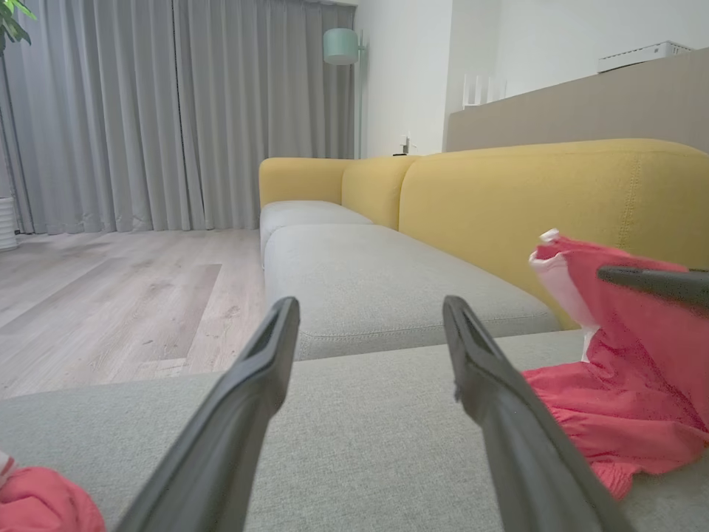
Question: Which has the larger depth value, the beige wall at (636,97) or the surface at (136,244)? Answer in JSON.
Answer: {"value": "surface at (136,244)"}

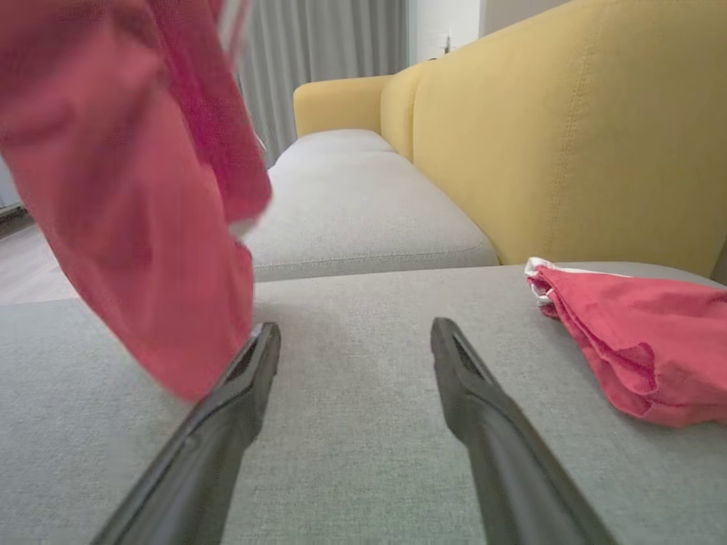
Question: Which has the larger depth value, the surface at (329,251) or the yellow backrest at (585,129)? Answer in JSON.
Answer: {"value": "surface at (329,251)"}

